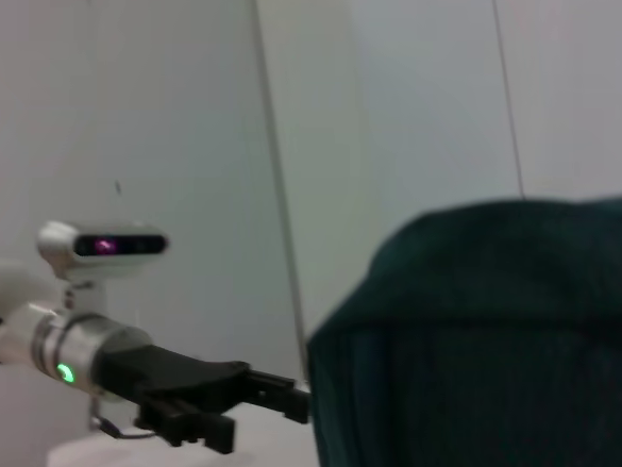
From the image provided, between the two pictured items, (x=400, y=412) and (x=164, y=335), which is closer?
(x=400, y=412)

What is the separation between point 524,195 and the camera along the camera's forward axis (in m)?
0.759

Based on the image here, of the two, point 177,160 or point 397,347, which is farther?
point 177,160

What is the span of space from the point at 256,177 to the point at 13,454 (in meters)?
0.803

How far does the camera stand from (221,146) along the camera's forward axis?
4.797ft

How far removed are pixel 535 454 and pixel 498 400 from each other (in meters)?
0.027

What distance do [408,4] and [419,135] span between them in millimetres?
183

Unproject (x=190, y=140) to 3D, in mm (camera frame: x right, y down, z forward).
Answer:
(-271, -209, 1449)

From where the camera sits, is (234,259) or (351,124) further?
(234,259)

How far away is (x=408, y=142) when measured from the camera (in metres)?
0.963

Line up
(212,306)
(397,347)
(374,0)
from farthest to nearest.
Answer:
1. (212,306)
2. (374,0)
3. (397,347)

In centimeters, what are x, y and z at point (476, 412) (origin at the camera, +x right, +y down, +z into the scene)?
(7.5, 8.0, 29.2)

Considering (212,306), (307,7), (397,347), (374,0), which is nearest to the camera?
(397,347)

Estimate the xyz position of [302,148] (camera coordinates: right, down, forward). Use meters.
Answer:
(-0.018, -0.178, 1.345)

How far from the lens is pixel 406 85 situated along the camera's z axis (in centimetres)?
94.7

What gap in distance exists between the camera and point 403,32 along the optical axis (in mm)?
936

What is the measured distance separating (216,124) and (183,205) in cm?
19.8

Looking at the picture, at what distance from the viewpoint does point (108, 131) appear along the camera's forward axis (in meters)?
1.413

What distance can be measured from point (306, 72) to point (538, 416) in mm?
1071

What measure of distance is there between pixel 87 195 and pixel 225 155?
1.025 ft

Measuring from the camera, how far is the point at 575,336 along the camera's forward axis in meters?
0.282

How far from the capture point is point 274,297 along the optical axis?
1.490 metres

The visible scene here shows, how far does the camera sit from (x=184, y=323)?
1453 mm
